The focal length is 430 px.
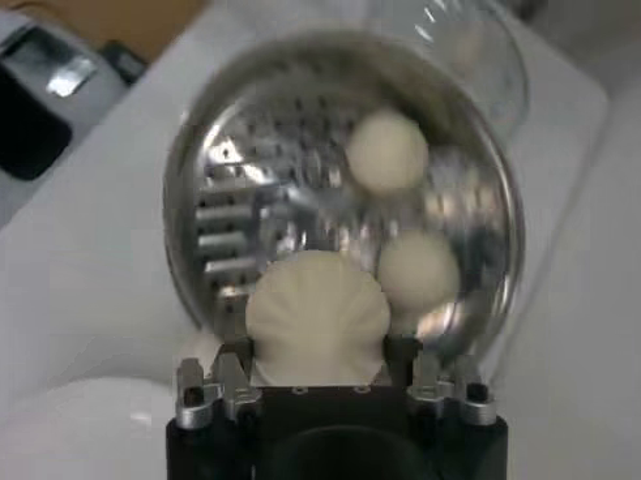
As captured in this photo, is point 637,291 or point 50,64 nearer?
point 637,291

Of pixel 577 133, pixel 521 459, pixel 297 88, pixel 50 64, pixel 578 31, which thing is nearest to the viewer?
pixel 297 88

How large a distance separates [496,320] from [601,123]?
575 mm

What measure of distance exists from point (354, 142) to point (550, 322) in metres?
0.36

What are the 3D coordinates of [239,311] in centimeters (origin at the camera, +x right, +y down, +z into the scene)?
(-6.9, 6.1, 36.3)

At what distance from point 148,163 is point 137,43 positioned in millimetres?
955

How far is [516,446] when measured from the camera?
482 mm

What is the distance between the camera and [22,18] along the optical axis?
98.2 centimetres

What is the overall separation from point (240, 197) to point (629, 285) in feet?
1.46

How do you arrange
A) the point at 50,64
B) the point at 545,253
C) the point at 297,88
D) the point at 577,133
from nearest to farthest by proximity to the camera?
the point at 297,88, the point at 545,253, the point at 577,133, the point at 50,64

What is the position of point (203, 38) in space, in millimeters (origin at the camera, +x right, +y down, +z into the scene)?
(-157, -267, 567)

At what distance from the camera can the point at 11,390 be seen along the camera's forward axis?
41.6 centimetres

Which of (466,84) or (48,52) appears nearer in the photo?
(466,84)

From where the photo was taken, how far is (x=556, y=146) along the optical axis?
2.279 ft

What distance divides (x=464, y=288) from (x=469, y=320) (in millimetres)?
31

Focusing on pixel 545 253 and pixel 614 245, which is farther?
pixel 545 253

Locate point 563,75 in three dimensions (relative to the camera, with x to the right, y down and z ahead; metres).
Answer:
(0.402, -0.273, 0.732)

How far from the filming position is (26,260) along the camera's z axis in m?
0.45

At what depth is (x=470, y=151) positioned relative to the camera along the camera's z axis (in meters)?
0.41

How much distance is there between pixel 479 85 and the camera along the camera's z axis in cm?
66.7

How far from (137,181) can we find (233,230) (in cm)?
19.8

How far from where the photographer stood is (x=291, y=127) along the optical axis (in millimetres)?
413

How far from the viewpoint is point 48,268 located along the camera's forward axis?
45.2cm
